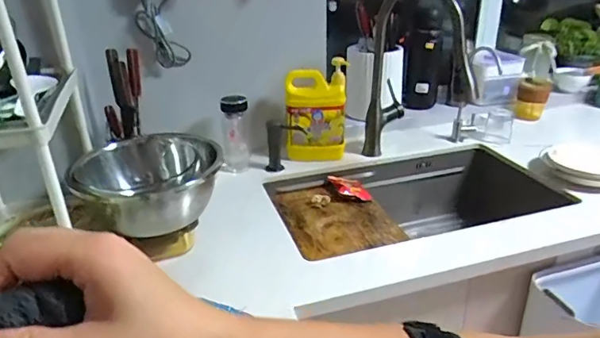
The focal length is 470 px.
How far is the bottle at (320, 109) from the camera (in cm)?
114.4
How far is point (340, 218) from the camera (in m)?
1.013
